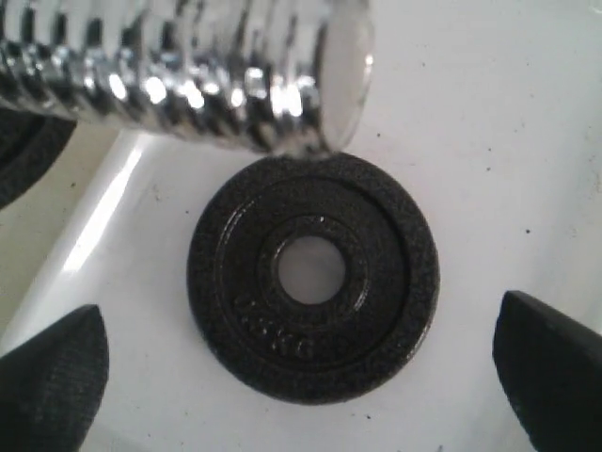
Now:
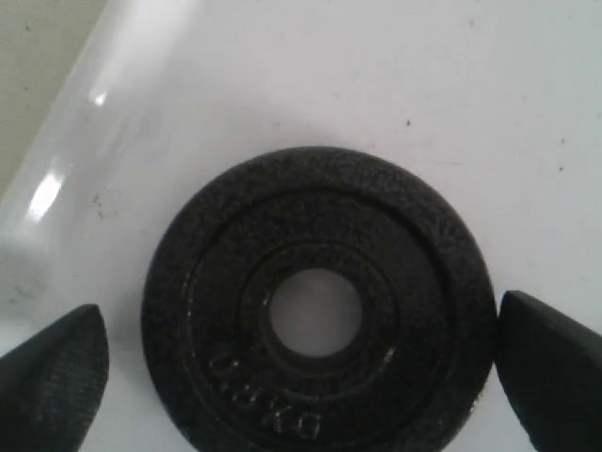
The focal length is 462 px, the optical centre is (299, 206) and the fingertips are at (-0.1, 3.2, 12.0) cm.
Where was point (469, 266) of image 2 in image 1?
[418, 231]
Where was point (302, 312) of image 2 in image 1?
[301, 271]
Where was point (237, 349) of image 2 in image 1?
[255, 292]
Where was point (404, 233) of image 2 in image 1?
[374, 209]
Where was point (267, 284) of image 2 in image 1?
[277, 244]
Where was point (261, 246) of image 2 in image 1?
[273, 218]
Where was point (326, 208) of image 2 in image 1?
[319, 191]
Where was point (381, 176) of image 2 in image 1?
[357, 168]
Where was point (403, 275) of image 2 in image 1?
[372, 240]
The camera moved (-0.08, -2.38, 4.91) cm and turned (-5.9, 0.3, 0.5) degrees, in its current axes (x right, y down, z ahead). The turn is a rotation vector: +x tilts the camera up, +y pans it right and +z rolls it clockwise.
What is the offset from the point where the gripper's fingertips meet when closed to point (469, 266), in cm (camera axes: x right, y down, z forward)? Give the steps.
In image 1: (418, 231)
Lens distortion: small
With the camera's turn undone = (418, 231) rotated by (5.9, -0.3, -0.5) degrees = (415, 182)
Disparity in y = 182 - 266 = -84 px
Pixels from centre = 182 - 206 = -24 px
Depth = (focal length * move down - pixels from centre * move ahead) / disparity = (462 * (-2.38) - (-24) * 4.91) / (-84) = (-1099.56 - (-117.84)) / (-84) = -981.72 / (-84) = 11.7 cm
Right of the camera = (x - centre x) * depth / focal length = (469 - 299) * 11.7 / 462 = 4.3 cm
Down from the camera = (y - centre y) * depth / focal length = (266 - 206) * 11.7 / 462 = 1.5 cm
Offset = (right, down, depth) - fingertips = (4.3, 1.5, 11.7) - (-0.1, 3.2, 12.0) = (4.4, -1.7, -0.3) cm
Between the fingers? no
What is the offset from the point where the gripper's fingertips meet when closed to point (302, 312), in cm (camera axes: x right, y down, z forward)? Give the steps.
In image 1: (301, 271)
Lens distortion: small
With the camera's turn undone = (301, 271) rotated by (5.9, -0.3, -0.5) degrees = (299, 223)
Disparity in y = 223 - 312 = -89 px
Pixels from centre = 223 - 206 = 17 px
Depth = (focal length * move down - pixels from centre * move ahead) / disparity = (462 * (-2.38) - 17 * 4.91) / (-89) = (-1099.56 - 83.47) / (-89) = -1183.03 / (-89) = 13.3 cm
Right of the camera = (x - centre x) * depth / focal length = (302 - 299) * 13.3 / 462 = 0.1 cm
Down from the camera = (y - centre y) * depth / focal length = (312 - 206) * 13.3 / 462 = 3.1 cm
Offset = (right, down, depth) - fingertips = (0.1, 3.1, 13.3) - (-0.1, 3.2, 12.0) = (0.2, -0.1, 1.3) cm
Between the fingers? maybe
